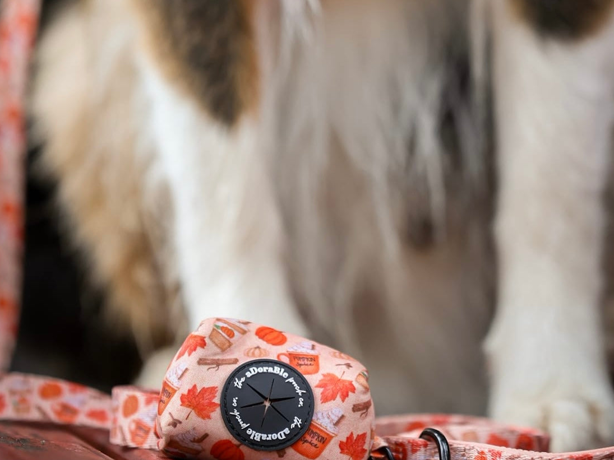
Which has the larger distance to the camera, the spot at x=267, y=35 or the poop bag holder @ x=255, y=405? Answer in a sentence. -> The spot at x=267, y=35 sits farther back.
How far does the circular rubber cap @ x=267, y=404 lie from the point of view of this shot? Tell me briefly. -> Close to 20.7 inches.
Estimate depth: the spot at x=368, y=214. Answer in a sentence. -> The camera is 31.1 inches from the spot at x=368, y=214.
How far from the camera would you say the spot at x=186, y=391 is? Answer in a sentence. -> The camera is 20.7 inches from the spot at x=186, y=391.
